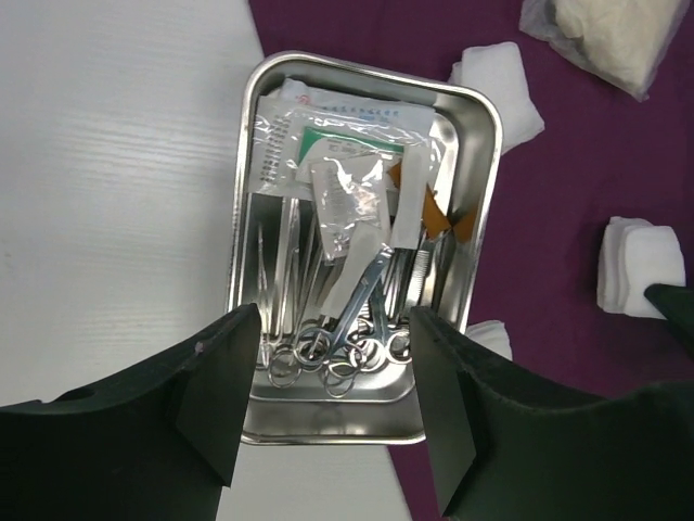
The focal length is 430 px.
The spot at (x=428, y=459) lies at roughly 35.6 cm from the camera.
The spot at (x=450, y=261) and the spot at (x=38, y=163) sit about 27.2 cm from each other.
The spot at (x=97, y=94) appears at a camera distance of 25.1 cm.
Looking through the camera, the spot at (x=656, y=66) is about 31.0 cm away.
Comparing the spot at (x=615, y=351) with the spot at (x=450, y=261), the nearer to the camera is the spot at (x=450, y=261).
